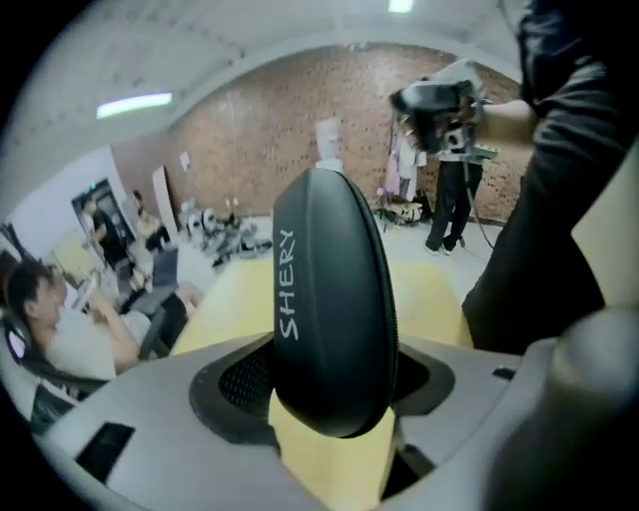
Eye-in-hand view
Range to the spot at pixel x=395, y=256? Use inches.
61.9
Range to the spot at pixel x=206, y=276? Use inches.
64.3
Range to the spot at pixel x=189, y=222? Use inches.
98.1
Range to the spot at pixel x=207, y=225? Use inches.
110.0
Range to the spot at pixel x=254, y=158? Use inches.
85.7
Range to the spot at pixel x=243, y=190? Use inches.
102.3
